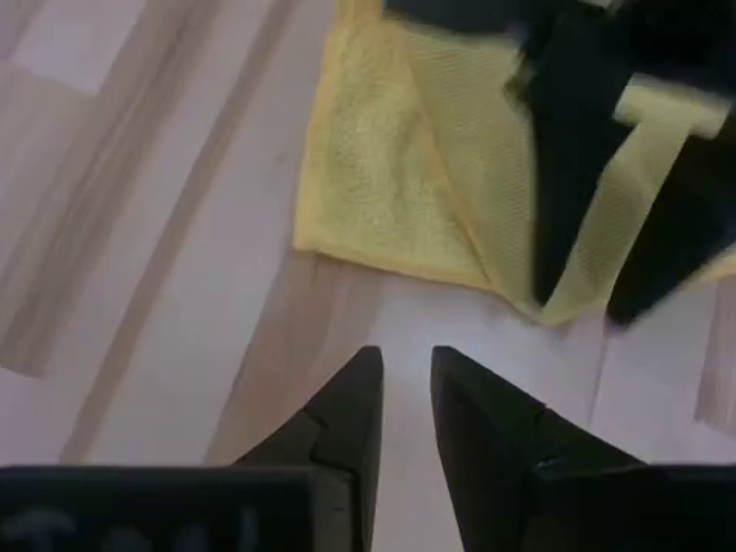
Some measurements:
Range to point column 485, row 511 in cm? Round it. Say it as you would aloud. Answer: Seven centimetres
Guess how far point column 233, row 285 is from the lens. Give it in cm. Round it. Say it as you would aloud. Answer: Eighteen centimetres
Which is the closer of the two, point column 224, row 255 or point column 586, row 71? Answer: Point column 586, row 71
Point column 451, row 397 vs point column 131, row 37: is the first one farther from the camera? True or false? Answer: False
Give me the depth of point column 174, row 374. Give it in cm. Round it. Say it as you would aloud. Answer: Seventeen centimetres
